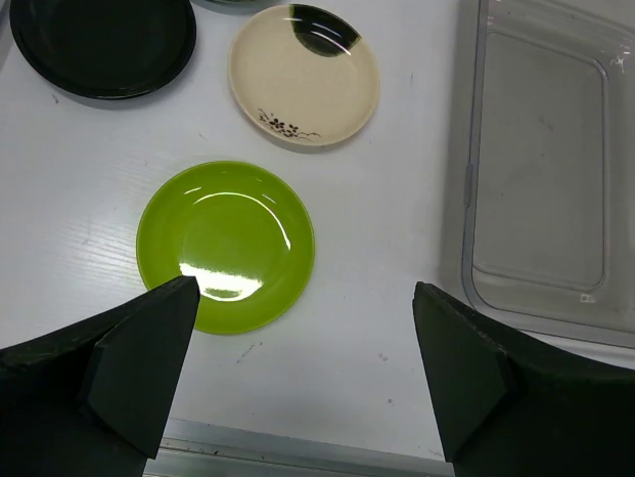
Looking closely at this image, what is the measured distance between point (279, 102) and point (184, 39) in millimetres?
103

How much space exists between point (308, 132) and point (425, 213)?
144 millimetres

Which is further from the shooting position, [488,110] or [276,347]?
[488,110]

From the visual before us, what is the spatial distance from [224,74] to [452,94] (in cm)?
24.7

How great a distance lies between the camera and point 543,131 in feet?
1.532

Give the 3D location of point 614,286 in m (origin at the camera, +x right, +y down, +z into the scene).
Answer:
(0.340, 0.055, 0.453)

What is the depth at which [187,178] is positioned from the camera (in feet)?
1.155

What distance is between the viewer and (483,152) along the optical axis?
442mm

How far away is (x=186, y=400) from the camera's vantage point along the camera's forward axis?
33.2cm

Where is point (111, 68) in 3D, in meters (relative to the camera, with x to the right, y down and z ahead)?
(-0.184, -0.152, 0.358)

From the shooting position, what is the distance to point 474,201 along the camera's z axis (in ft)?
1.405

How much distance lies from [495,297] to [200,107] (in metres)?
0.349

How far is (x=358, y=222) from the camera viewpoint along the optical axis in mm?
393

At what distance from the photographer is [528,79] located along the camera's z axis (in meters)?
0.475

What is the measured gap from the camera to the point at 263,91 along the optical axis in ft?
1.282

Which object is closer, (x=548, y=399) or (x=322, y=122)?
(x=548, y=399)

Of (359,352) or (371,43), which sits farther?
(371,43)
